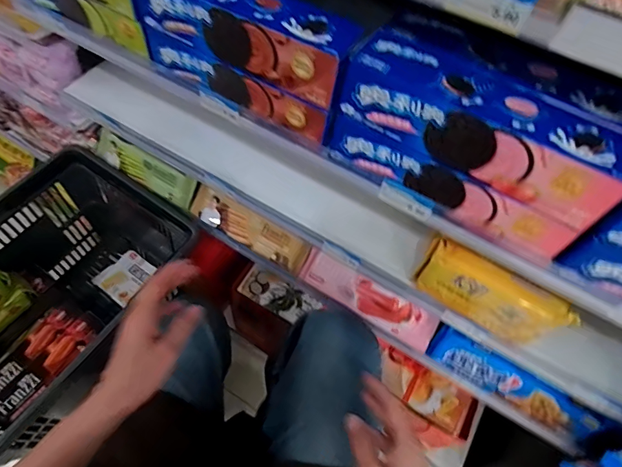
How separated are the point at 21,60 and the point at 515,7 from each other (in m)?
0.697

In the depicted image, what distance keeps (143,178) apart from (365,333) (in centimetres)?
46.0

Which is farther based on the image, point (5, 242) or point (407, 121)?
point (5, 242)

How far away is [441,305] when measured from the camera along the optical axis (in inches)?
20.10

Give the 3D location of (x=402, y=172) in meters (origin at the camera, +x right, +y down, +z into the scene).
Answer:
(0.080, -0.054, 0.383)

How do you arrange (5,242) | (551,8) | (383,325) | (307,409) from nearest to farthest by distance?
(551,8)
(307,409)
(383,325)
(5,242)

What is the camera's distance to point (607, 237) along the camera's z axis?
327mm

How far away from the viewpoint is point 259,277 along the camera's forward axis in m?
0.813

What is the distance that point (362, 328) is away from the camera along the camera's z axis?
0.603 m

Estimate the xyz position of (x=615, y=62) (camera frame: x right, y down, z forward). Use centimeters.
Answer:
(17.9, -10.1, 26.8)

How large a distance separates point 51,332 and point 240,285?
1.089 ft

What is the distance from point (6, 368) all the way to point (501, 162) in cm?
75.8

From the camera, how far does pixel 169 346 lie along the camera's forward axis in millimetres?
405

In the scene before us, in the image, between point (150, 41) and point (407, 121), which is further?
point (150, 41)

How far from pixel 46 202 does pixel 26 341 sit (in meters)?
0.248

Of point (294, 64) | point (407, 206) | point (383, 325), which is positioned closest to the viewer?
point (294, 64)

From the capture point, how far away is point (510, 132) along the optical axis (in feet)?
1.004

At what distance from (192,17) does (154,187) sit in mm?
406

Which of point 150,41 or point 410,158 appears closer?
point 410,158

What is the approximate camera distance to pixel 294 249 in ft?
2.176

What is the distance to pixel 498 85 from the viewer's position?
32.8 cm

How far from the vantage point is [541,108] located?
321 mm

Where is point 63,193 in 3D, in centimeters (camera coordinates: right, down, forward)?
(-46.3, -7.6, 75.9)
